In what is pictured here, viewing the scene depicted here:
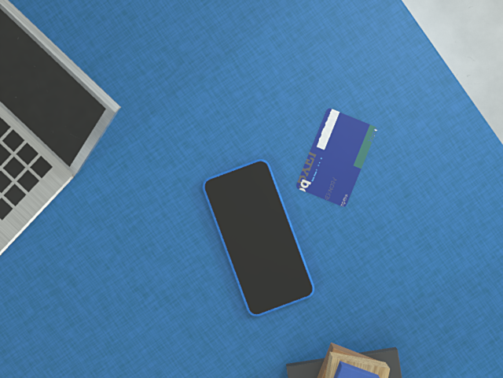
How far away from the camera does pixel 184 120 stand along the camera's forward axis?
1.722 meters

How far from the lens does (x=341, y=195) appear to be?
67.79 inches

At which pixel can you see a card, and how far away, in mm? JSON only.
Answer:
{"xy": [336, 157], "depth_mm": 1722}

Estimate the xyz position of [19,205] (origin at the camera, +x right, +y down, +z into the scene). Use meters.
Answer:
(-0.230, 0.017, 1.711)

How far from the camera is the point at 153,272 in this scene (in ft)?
5.655

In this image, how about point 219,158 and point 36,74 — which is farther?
point 219,158

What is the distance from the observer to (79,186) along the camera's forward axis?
172.3cm

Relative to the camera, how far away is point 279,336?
1724 millimetres

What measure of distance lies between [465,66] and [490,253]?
32.13 inches

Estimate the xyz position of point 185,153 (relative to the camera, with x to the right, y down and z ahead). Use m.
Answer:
(-0.065, -0.036, 1.722)

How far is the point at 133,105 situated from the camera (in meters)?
1.722

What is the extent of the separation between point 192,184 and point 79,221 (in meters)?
0.118

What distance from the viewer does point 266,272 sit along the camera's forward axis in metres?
1.715

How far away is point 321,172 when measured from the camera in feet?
5.649

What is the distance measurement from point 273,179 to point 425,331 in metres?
0.215

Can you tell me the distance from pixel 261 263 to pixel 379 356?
148mm

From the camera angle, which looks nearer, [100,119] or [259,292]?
[100,119]
